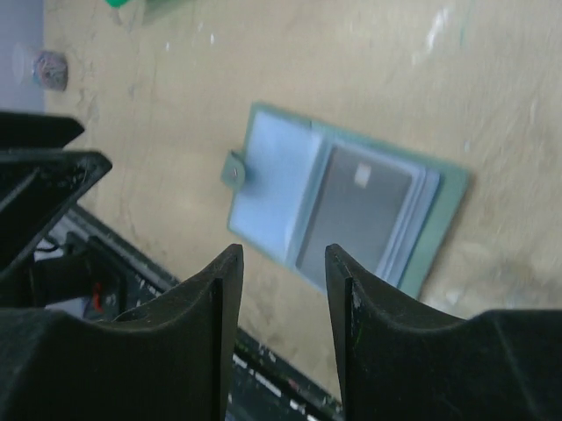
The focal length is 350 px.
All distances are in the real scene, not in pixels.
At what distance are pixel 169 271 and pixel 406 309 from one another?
32.8 cm

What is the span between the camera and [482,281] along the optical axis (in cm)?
16.7

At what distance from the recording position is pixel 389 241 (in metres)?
0.19

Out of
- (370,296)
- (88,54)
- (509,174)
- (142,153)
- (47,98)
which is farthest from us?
(47,98)

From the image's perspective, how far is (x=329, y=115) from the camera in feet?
0.71

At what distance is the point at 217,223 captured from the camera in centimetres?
30.2

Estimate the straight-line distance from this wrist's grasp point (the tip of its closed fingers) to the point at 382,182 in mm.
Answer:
76

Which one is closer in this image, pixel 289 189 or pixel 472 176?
pixel 472 176

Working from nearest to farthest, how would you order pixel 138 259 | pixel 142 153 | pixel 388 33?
1. pixel 388 33
2. pixel 142 153
3. pixel 138 259

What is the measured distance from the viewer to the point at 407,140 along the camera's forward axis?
18.6 centimetres

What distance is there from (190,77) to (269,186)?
14.2cm

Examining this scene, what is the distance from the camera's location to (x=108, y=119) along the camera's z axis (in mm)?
432

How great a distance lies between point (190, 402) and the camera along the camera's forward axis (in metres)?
0.07

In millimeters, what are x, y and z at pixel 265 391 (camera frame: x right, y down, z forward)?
(-17, 142, 275)

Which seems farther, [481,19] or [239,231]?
[239,231]

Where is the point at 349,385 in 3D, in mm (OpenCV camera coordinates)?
(17, 47, 94)

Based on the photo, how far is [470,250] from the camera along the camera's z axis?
0.556 ft

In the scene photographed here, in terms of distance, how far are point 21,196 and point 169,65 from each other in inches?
8.29

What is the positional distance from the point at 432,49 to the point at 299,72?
0.09 meters

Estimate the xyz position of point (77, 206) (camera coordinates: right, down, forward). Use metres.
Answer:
(-0.327, -0.013, 0.534)

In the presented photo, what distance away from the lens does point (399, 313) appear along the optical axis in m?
0.07

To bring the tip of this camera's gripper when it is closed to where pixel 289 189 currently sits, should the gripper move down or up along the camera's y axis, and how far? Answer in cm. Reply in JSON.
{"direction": "up", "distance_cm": 3.3}

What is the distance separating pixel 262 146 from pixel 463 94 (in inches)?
5.35

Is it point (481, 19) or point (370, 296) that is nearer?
point (370, 296)

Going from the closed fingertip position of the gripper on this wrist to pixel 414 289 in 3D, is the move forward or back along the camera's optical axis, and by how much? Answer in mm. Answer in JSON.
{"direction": "forward", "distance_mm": 36}

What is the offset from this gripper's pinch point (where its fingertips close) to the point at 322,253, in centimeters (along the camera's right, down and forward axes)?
(2.4, 0.9, 6.9)

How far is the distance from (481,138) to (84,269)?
49.0 cm
